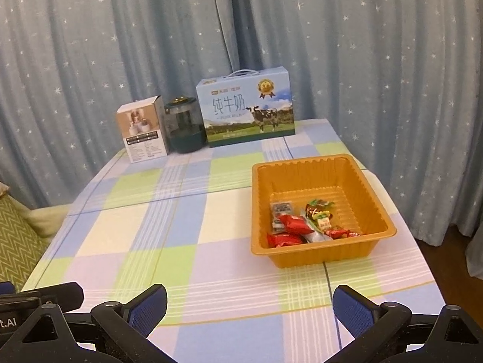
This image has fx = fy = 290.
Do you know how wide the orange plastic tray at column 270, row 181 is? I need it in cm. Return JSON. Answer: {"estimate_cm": 21.9}
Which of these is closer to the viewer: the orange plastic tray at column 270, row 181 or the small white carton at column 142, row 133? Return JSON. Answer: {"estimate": "orange plastic tray"}
